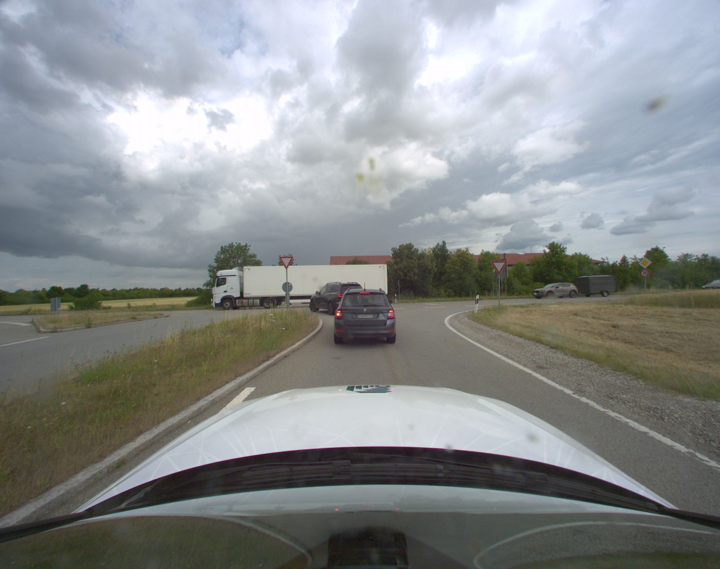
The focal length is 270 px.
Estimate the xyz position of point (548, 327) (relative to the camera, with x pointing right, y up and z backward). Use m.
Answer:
(6.23, -1.50, -9.13)

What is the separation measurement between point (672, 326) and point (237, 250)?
128 ft

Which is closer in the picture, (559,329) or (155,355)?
(155,355)

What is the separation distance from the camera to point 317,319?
10854mm

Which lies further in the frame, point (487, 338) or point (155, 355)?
point (487, 338)

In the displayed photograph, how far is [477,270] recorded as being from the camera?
4332cm

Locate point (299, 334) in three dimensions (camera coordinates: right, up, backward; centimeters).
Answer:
(-181, -142, -746)

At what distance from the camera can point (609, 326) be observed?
9.21m

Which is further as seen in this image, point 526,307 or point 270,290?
point 270,290

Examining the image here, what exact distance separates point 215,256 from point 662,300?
137 ft

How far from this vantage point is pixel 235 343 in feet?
21.6

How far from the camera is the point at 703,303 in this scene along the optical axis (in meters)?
13.6

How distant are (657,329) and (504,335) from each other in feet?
16.3

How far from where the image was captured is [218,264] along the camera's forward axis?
37.6 meters

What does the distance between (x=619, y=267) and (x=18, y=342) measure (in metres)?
61.3

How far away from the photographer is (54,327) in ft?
36.6

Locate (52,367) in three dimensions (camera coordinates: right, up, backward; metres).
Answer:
(-6.72, -1.79, -5.80)

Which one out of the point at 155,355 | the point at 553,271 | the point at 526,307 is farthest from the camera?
the point at 553,271

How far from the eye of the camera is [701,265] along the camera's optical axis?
45.6 metres

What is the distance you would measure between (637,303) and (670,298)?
1.39 m

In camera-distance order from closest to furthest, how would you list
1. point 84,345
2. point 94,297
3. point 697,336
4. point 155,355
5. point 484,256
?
point 155,355, point 697,336, point 84,345, point 94,297, point 484,256

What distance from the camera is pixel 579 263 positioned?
4058 centimetres

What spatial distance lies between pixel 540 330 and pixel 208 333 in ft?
34.1
